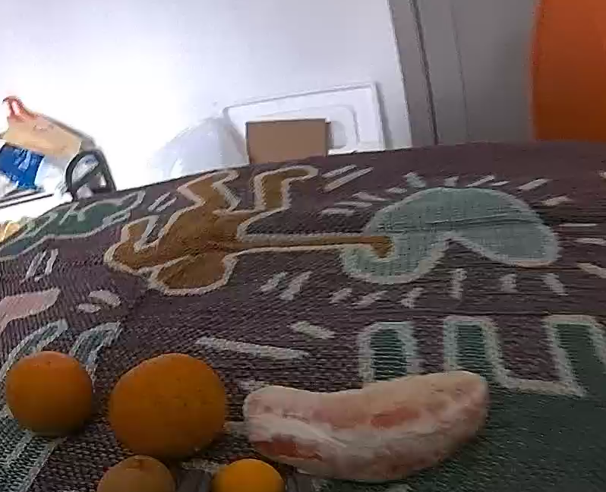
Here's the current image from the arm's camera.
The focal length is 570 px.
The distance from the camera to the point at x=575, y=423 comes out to 17.0 centimeters.
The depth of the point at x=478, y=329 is 22.6 centimeters.
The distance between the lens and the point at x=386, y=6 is 145.0 centimeters.
